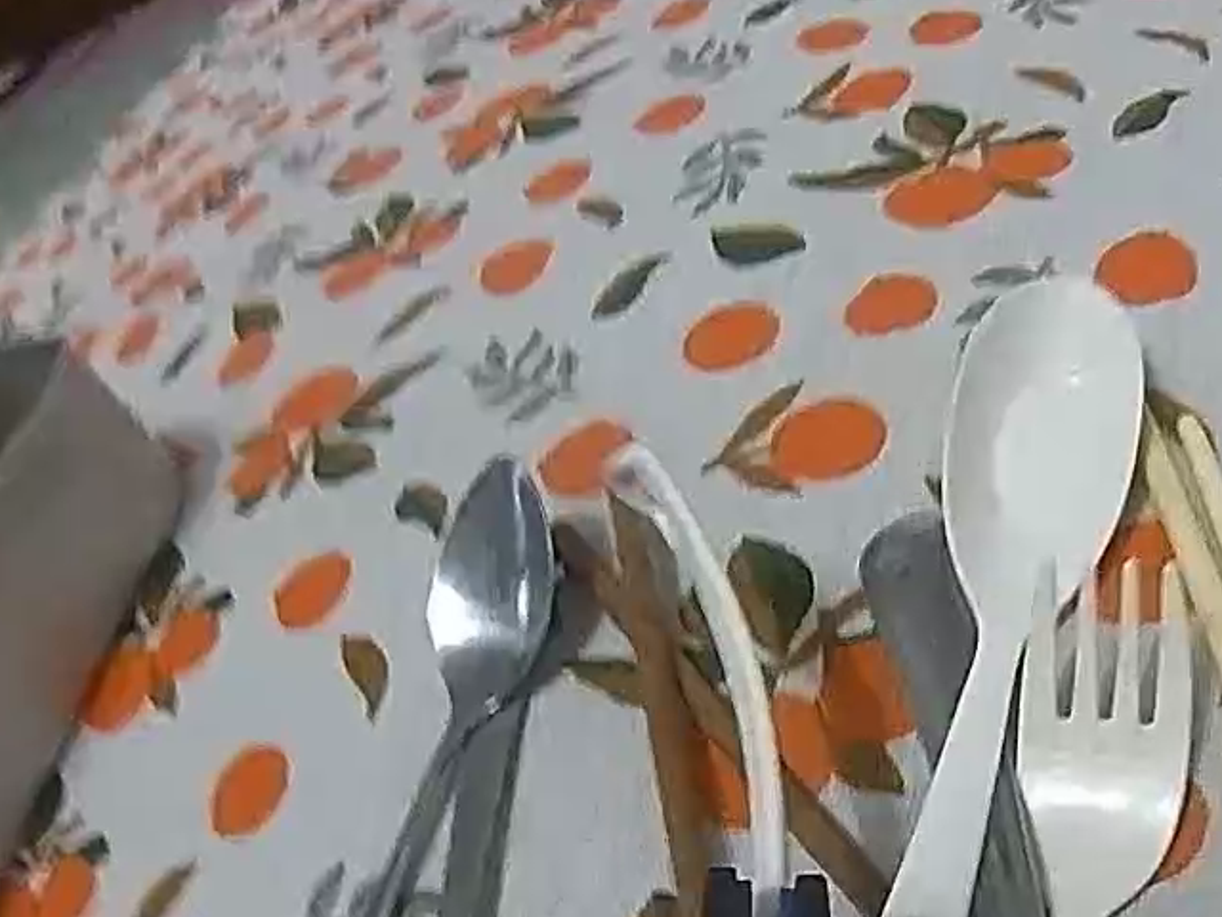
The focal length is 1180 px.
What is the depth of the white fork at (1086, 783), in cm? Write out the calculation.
Real size ≈ 2.4 cm
Edges: (1017, 779), (1187, 790)
Size in the image = √((1187 - 1017)² + (790 - 779)²) = 170 px
Distance from the camera = focal length · real size / size in the image = 1180 · 2.4 / 170 = 16.7 cm
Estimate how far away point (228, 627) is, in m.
0.250
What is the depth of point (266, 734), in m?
0.225
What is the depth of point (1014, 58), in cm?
28.0
